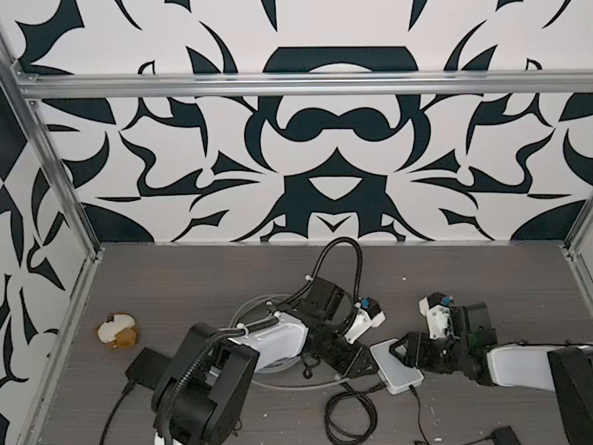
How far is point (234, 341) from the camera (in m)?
0.633
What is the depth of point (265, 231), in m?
1.271
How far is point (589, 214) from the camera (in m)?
1.192
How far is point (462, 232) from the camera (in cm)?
127.2
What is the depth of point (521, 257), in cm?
127.0
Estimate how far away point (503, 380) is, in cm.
74.6
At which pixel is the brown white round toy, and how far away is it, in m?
(120, 331), 1.040 m
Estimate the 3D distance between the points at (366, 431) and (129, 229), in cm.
75.3
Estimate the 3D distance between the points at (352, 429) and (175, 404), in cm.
42.7
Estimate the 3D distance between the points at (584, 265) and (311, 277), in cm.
78.1
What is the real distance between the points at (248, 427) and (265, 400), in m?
0.061
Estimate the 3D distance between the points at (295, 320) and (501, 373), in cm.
31.4
